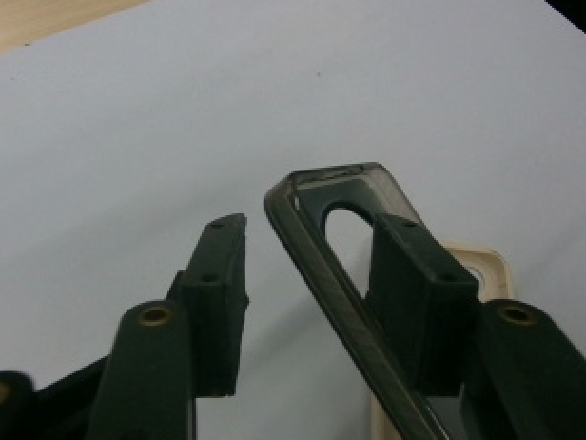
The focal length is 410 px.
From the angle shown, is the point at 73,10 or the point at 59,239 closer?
the point at 59,239

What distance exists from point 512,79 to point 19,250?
0.362 metres

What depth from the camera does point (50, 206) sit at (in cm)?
22.0

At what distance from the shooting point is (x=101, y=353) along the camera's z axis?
19.6 cm

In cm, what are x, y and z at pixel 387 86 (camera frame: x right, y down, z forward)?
(6.9, -9.8, 30.5)

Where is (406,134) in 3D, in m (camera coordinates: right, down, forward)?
(0.078, -0.060, 0.291)

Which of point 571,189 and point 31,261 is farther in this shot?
point 571,189

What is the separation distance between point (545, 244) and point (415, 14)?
0.207 metres

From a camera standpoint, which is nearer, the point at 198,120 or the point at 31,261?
the point at 31,261

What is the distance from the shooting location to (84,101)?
9.85 inches

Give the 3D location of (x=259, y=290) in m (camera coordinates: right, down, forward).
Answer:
(-0.018, 0.039, 0.226)

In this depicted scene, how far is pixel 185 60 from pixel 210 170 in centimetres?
8.8

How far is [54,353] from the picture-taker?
0.192m

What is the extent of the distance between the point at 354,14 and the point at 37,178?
0.853ft

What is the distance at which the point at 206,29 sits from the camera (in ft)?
0.963

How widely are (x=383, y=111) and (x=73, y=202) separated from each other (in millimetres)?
210

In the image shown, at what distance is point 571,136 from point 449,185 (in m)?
0.120

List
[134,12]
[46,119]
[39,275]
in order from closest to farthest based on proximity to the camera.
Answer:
[39,275] < [46,119] < [134,12]

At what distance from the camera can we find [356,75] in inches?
11.96

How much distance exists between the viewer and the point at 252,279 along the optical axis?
22.7cm

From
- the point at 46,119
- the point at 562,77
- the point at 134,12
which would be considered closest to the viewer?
the point at 46,119

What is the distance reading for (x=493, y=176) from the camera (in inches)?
11.42

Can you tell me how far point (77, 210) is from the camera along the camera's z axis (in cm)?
22.2
